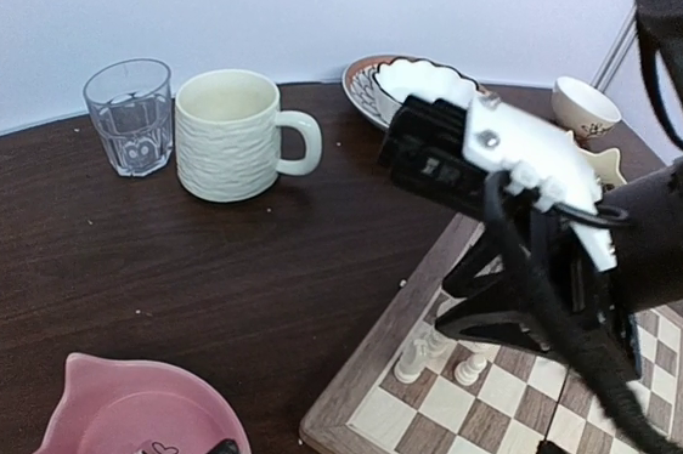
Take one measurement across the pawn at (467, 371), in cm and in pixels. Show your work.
Actual size ≈ 2.6 cm
Edge pixels: (458, 382), (484, 355)
Size in the image = √((484 - 458)² + (382 - 355)²) = 37 px
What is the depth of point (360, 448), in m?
0.22
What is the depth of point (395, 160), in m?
0.13
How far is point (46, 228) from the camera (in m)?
0.28
